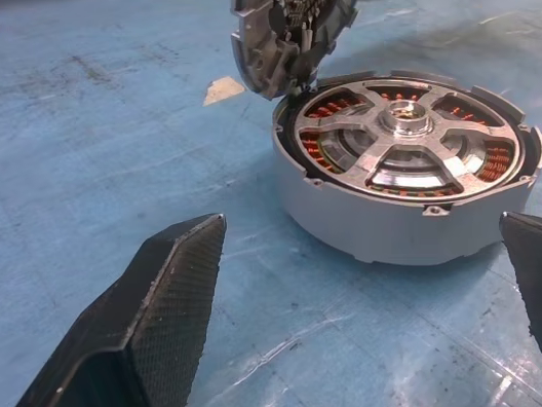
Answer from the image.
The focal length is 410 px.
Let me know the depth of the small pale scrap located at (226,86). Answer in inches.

About 9.6 in.

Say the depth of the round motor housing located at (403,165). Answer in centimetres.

About 13.0 cm.

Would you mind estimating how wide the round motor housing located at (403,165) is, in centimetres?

About 8.3 cm.

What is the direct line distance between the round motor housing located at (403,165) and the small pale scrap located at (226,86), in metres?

About 0.152 m.

